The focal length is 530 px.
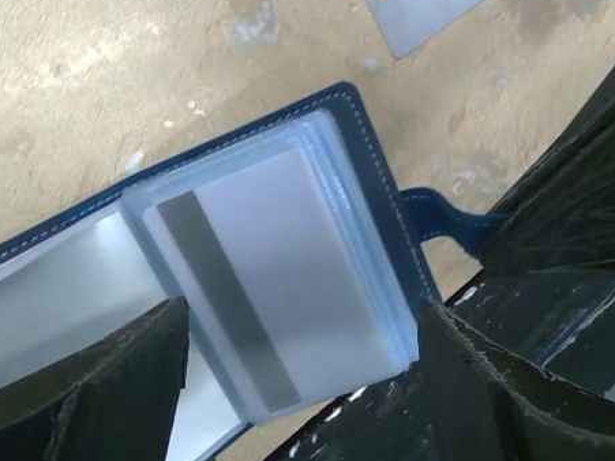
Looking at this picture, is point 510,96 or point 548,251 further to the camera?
point 510,96

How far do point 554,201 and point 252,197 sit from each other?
84mm

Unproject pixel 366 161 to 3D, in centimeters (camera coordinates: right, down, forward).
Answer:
(1.9, -2.2, 16.8)

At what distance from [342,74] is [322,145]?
0.05 meters

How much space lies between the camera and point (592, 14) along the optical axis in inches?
10.02

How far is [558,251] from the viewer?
0.470 ft

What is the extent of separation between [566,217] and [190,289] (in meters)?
0.11

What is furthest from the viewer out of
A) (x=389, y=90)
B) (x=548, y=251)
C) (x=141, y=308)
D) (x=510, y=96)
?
(x=510, y=96)

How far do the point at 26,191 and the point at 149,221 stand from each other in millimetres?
37

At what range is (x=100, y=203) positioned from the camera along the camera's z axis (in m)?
0.17

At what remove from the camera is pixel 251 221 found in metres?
0.16

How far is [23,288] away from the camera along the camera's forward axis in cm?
15.6

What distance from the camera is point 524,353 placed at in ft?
0.85

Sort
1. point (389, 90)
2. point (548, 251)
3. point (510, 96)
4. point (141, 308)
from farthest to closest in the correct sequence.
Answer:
point (510, 96)
point (389, 90)
point (141, 308)
point (548, 251)

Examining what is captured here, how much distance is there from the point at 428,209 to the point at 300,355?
0.07m

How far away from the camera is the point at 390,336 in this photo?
18.4 centimetres

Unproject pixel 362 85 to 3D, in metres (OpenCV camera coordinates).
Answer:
(0.021, -0.056, 0.204)

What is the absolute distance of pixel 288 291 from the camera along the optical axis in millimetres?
173

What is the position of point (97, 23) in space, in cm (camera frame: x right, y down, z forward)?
(-6.4, -6.3, 16.3)

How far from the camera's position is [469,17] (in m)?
0.22

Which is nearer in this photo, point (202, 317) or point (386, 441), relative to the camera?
point (202, 317)

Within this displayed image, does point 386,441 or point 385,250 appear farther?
point 386,441

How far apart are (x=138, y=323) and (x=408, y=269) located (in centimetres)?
9.4
